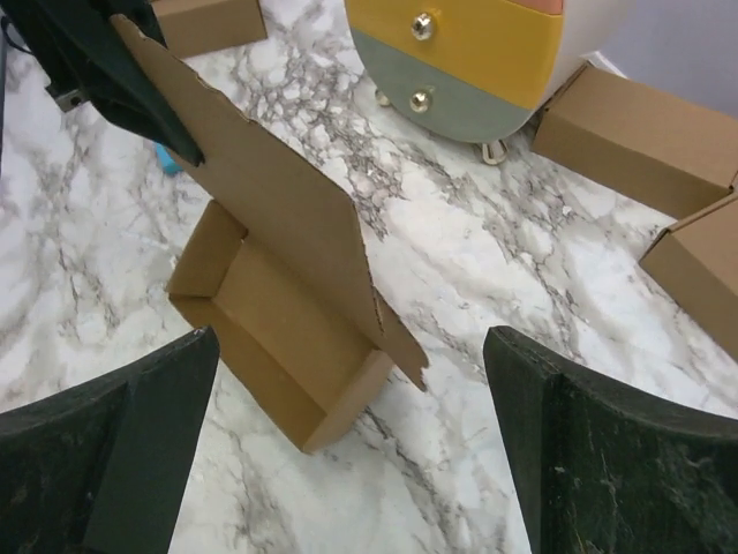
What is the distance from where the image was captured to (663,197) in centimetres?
42.8

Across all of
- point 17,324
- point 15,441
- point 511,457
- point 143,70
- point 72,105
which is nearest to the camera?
point 15,441

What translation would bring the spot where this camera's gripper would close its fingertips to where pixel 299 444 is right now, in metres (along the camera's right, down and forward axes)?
(-0.041, 0.093, 0.154)

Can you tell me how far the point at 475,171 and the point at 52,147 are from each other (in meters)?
0.509

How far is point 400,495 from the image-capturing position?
0.329 metres

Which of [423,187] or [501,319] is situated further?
[423,187]

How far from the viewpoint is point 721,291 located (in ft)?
1.140

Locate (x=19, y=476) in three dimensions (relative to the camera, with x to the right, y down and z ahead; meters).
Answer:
(-0.050, 0.028, 0.064)

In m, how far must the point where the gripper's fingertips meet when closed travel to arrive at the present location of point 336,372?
0.207

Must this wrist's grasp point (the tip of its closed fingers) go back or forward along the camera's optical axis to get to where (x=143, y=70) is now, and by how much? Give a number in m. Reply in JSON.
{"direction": "forward", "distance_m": 0.104}

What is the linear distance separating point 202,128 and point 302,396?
0.668ft

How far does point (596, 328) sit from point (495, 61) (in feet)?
0.785

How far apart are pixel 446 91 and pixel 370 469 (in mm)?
343

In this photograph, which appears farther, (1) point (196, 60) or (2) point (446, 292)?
(1) point (196, 60)

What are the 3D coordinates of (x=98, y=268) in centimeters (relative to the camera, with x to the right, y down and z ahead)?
(-27.4, -1.1, 45.3)

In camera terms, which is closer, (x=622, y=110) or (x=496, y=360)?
(x=496, y=360)

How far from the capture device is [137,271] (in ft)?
1.466

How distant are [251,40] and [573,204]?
0.485 meters

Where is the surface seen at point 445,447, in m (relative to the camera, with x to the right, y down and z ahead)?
(0.057, 0.128, 0.344)

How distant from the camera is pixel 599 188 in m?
0.459

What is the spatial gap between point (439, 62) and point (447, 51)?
0.61 inches

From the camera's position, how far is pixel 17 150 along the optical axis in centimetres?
55.2

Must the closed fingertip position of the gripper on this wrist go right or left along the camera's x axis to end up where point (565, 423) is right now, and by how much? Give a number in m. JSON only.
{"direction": "right", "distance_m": 0.046}

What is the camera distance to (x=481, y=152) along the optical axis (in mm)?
496

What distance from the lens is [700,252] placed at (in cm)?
35.8

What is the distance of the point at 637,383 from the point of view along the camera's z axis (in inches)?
14.11

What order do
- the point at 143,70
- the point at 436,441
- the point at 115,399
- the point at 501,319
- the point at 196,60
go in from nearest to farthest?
1. the point at 115,399
2. the point at 143,70
3. the point at 436,441
4. the point at 501,319
5. the point at 196,60
